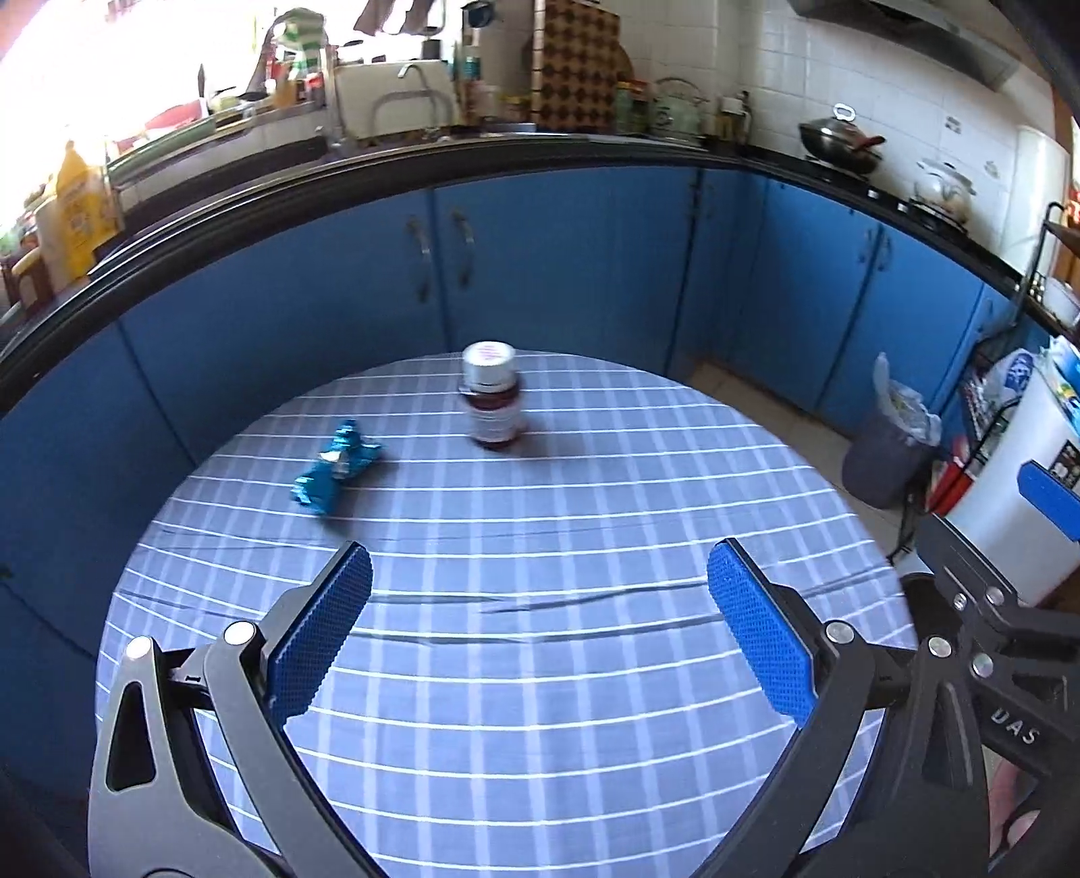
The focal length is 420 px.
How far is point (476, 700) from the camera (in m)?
0.176
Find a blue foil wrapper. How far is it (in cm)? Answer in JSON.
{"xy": [350, 455], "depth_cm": 26.6}
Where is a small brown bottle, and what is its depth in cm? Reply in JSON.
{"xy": [489, 373], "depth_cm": 26.4}
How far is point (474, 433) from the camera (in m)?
0.297
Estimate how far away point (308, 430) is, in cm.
31.4
